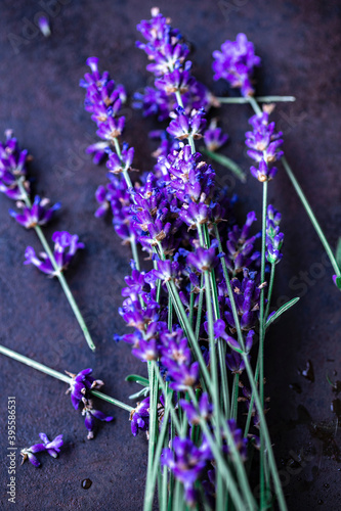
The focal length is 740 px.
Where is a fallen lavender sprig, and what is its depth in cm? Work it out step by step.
Pixel: (42, 448)
Edges: (23, 458), (61, 439)
Size in pixels = √((61 − 23)² + (458 − 439)²) = 42 px
Physical size ≈ 1.6 cm
Distance from the camera = focal length × physical size ÷ size in pixels = 740 × 1.6 ÷ 42 = 28.2 cm
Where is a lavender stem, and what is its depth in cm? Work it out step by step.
Pixel: (59, 273)
Edges: (16, 181), (92, 351)
Size in pixels = √((92 − 16)² + (351 − 181)²) = 186 px
Physical size ≈ 7.1 cm
Distance from the camera = focal length × physical size ÷ size in pixels = 740 × 7.1 ÷ 186 = 28.2 cm
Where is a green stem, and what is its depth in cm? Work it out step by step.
Pixel: (261, 343)
Edges: (261, 506), (264, 181)
Size in pixels = √((264 − 261)² + (506 − 181)²) = 325 px
Physical size ≈ 10.7 cm
Distance from the camera = focal length × physical size ÷ size in pixels = 740 × 10.7 ÷ 325 = 24.4 cm
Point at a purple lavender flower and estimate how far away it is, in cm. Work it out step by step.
Pixel: (168, 70)
Edges: (153, 8), (187, 113)
Size in pixels = √((187 − 153)² + (113 − 8)²) = 110 px
Physical size ≈ 4.1 cm
Distance from the camera = focal length × physical size ÷ size in pixels = 740 × 4.1 ÷ 110 = 27.6 cm
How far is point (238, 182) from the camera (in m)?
0.30
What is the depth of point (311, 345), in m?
0.28
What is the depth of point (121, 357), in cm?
28.2
